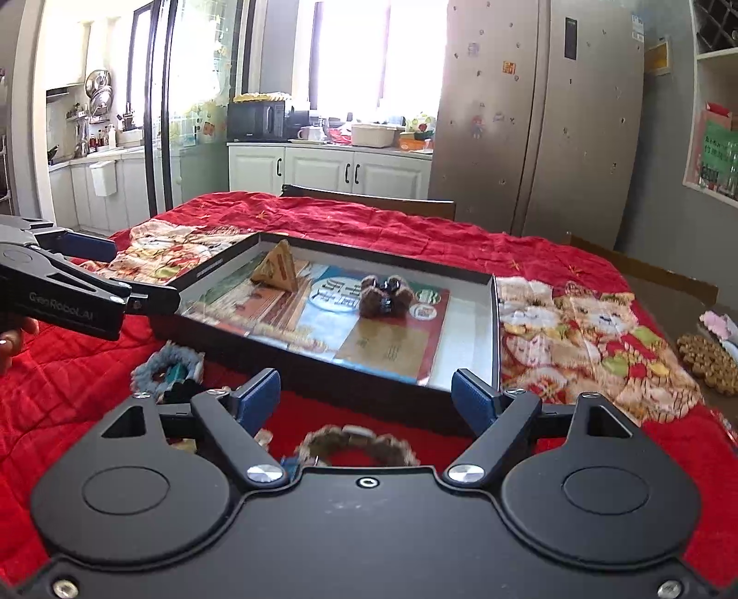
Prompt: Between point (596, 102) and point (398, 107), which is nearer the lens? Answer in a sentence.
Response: The nearer one is point (596, 102).

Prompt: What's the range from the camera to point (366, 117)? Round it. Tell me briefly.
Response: About 2.1 m.

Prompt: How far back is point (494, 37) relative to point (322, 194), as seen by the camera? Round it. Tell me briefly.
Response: Around 0.2 m, I think.

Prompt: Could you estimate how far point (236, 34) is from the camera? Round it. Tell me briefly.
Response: Somewhere near 1.8 m.

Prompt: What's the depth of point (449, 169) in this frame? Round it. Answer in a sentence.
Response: It's roughly 1.4 m from the lens.

